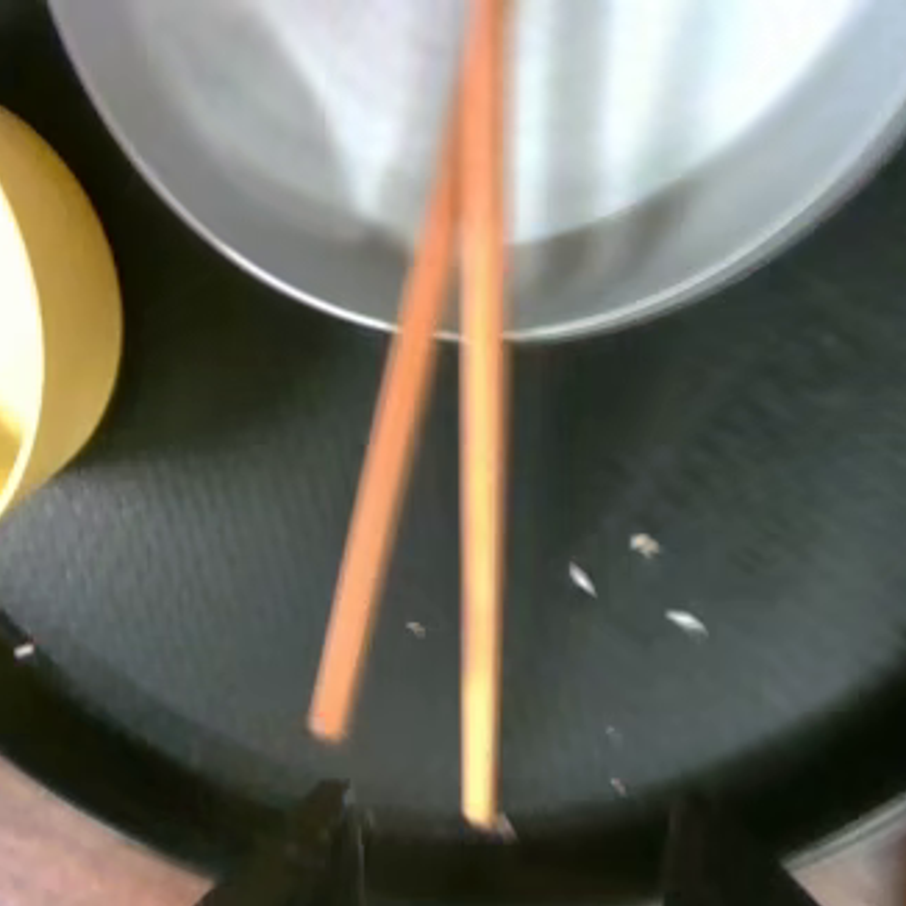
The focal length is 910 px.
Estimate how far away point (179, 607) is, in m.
0.24
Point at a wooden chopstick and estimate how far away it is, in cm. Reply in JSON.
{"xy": [407, 376], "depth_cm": 19.7}
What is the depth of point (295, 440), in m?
0.22
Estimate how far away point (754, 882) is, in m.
0.07
